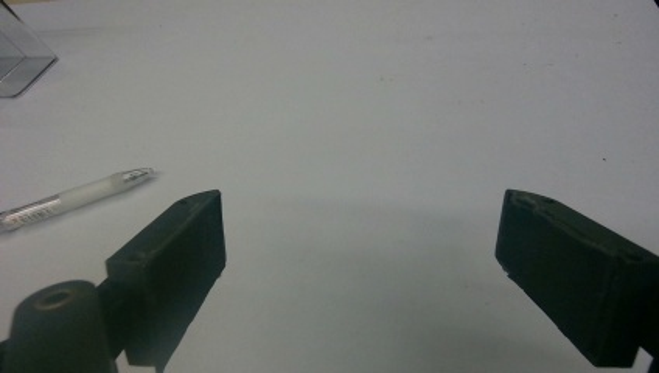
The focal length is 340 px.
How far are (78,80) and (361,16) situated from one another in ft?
0.830

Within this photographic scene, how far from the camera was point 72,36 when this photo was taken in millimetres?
353

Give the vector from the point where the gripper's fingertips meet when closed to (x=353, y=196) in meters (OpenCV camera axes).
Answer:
(0.004, -0.001, 0.061)

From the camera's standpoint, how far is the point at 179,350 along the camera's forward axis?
0.144 meters

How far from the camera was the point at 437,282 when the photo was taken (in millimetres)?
142

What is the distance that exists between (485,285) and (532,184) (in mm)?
57

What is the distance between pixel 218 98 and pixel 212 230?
0.581ft

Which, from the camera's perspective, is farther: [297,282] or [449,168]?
[449,168]

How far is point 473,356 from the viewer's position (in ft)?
0.406

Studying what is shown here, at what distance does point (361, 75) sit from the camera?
0.749ft

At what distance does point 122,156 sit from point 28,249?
0.074 metres

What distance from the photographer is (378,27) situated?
0.842 ft

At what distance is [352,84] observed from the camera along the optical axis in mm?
224

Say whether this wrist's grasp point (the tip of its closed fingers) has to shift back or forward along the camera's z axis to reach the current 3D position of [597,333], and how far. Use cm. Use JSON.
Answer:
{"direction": "back", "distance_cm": 4.6}

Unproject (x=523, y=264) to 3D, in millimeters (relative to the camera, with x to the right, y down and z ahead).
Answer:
(50, 20, 87)

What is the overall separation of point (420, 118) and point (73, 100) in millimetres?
280

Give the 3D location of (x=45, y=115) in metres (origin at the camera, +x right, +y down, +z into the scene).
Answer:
(-0.231, -0.057, 0.274)

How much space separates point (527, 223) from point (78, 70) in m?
0.376

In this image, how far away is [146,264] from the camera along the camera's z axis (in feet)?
0.204

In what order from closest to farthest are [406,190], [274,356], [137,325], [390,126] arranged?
[137,325]
[274,356]
[406,190]
[390,126]

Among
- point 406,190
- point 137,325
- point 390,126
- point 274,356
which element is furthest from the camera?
point 390,126

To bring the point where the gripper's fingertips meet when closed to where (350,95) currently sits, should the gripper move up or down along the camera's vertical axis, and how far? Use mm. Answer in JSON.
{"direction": "up", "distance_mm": 65}

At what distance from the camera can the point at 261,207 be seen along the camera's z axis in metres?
0.180

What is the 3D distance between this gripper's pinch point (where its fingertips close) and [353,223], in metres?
0.054

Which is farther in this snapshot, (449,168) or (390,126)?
(390,126)

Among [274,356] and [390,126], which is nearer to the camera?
[274,356]

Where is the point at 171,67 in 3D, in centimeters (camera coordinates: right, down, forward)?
(-13.0, -9.8, 27.9)
